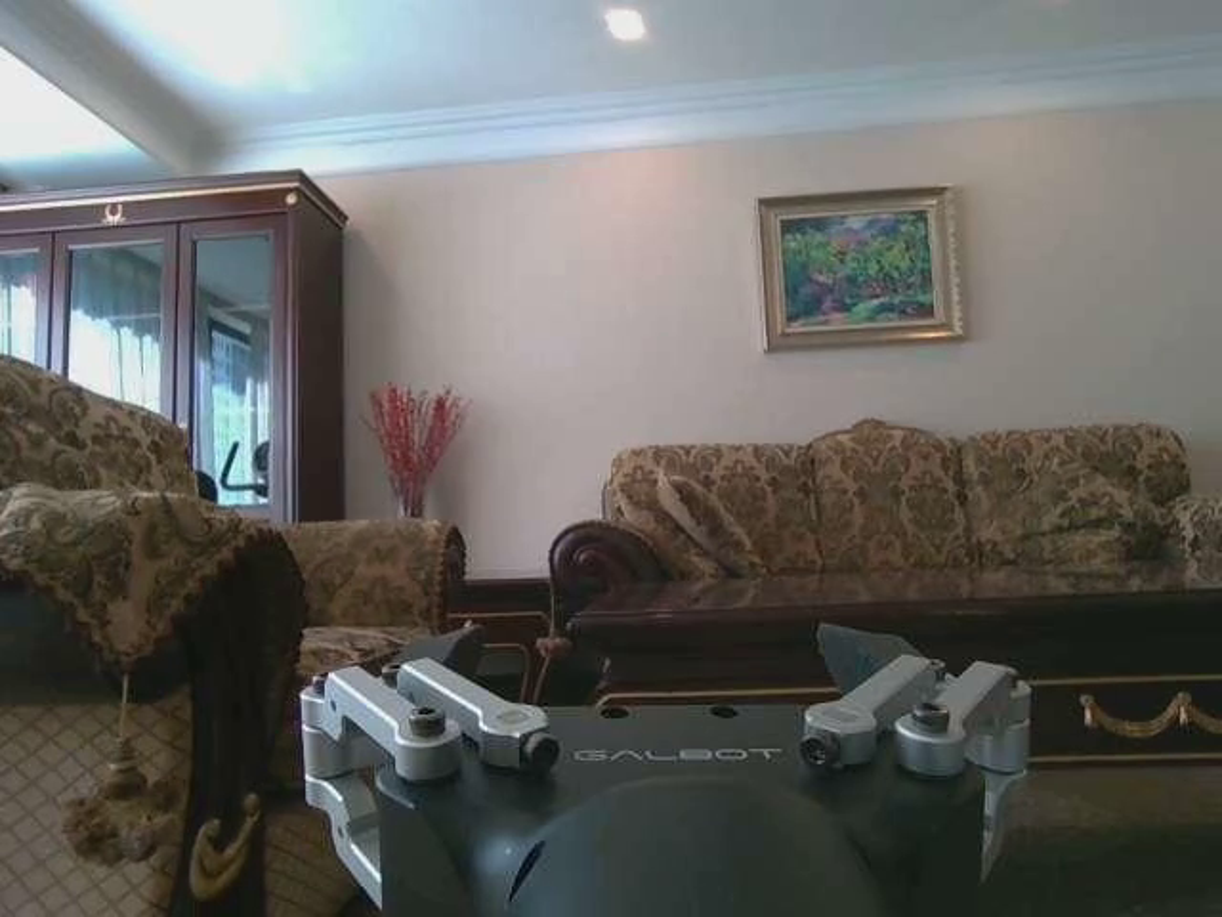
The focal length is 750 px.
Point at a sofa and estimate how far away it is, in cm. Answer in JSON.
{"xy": [898, 501], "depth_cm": 254.4}
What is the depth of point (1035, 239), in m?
2.891
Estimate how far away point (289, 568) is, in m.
0.889
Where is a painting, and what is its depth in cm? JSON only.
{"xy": [860, 264], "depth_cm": 293.2}
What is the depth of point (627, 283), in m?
3.019
